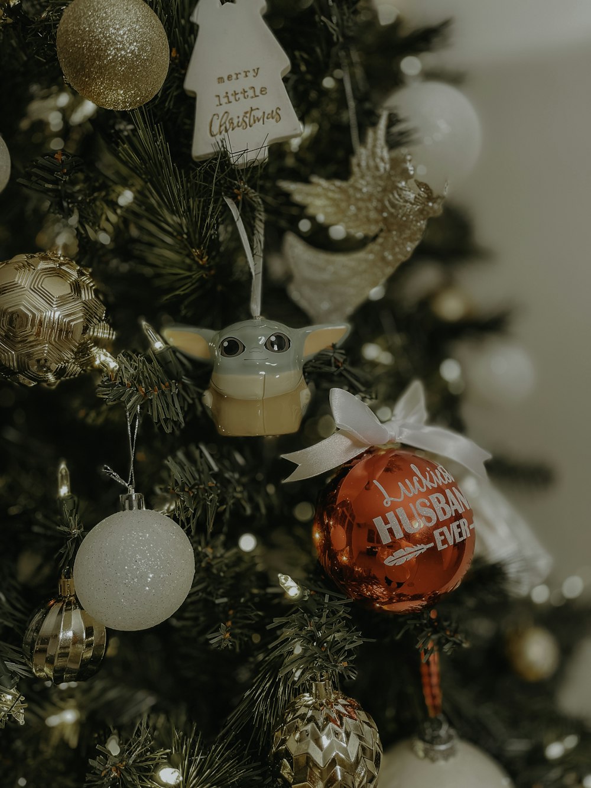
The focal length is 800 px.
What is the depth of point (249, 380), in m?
0.418
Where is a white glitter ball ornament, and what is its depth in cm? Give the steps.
Pixel: (134, 569)
Endpoints: (99, 621), (169, 518)
Size in the image = √((169 - 99)² + (621 - 518)²) = 125 px
Physical size ≈ 5.9 cm
Distance = focal length × physical size / size in the image = 800 × 5.9 / 125 = 37.8 cm
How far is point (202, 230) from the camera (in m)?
0.444
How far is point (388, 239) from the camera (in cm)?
50.7
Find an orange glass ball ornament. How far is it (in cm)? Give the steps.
Pixel: (395, 530)
Endpoints: (341, 467), (445, 592)
Size in the image = √((445 - 341)² + (592 - 467)²) = 163 px
Physical size ≈ 8.3 cm
Distance = focal length × physical size / size in the image = 800 × 8.3 / 163 = 40.7 cm
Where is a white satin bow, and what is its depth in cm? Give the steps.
Pixel: (379, 434)
Endpoints: (281, 454), (491, 454)
Size in the image = 491 - 281 = 210 px
Physical size ≈ 11.6 cm
Distance = focal length × physical size / size in the image = 800 × 11.6 / 210 = 44.2 cm
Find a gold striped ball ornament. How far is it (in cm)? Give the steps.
Pixel: (64, 639)
Endpoints: (62, 576), (65, 681)
Size in the image = √((65 - 62)² + (681 - 576)²) = 105 px
Physical size ≈ 5.4 cm
Distance = focal length × physical size / size in the image = 800 × 5.4 / 105 = 41.1 cm
